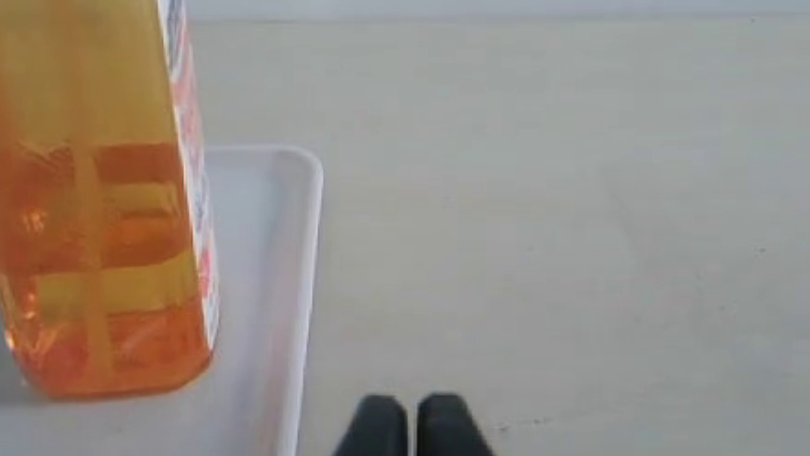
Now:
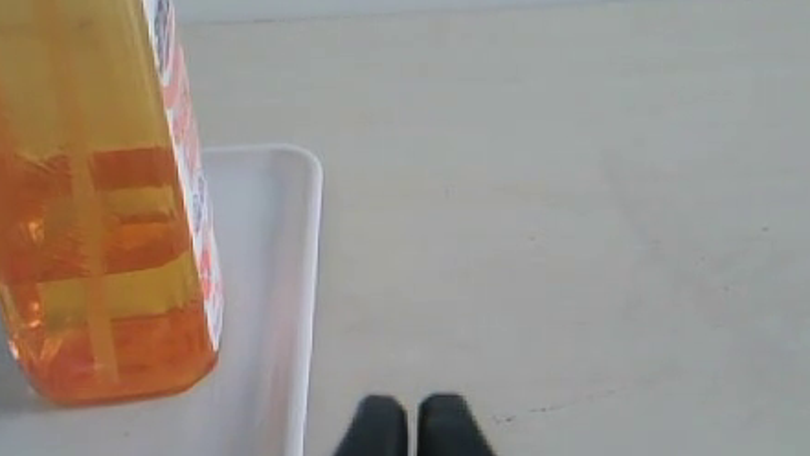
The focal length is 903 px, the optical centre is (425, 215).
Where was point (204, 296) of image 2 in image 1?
[202, 295]
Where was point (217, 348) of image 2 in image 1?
[212, 347]
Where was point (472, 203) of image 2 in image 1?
[473, 212]
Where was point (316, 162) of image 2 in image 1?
[318, 165]
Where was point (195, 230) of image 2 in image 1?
[196, 228]
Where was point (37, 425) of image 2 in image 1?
[29, 417]
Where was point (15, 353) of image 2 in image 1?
[11, 344]
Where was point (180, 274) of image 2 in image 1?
[180, 272]
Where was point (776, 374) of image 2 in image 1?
[769, 395]
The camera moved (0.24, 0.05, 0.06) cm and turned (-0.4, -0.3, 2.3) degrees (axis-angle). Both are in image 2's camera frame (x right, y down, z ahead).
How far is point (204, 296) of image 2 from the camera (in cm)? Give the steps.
Match in image 1: (202, 295)
Lens distortion: small
With the camera's turn undone = (202, 295) rotated by (0.4, 0.3, -2.3) degrees = (210, 297)
Disparity in x = 210 − 204 = 6 px, too small to triangulate
Estimated depth ≈ 35.0 cm
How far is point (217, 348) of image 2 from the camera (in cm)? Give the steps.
Match in image 1: (212, 347)
Lens distortion: small
With the camera's turn undone = (212, 347) rotated by (0.4, 0.3, -2.3) degrees = (223, 349)
Disparity in x = 223 − 217 = 6 px, too small to triangulate
Estimated depth ≈ 37.6 cm
